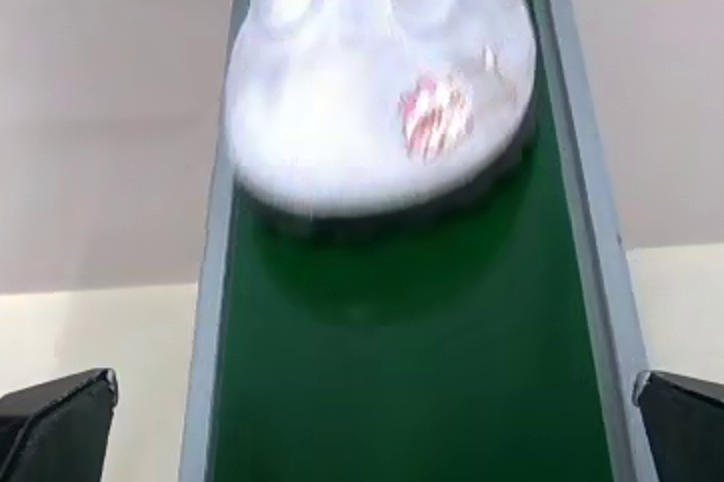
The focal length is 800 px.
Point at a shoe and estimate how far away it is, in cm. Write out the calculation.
Location: (383, 59)
Edge pixels: (235, 48), (535, 48)
Apparent size = 535 - 235 = 300 px
True size ≈ 6.6 cm
Distance from the camera = focal length × true size / apparent size = 800 × 6.6 / 300 = 17.6 cm
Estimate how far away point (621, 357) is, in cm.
15.3
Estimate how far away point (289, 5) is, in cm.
16.6
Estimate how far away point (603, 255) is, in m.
0.164
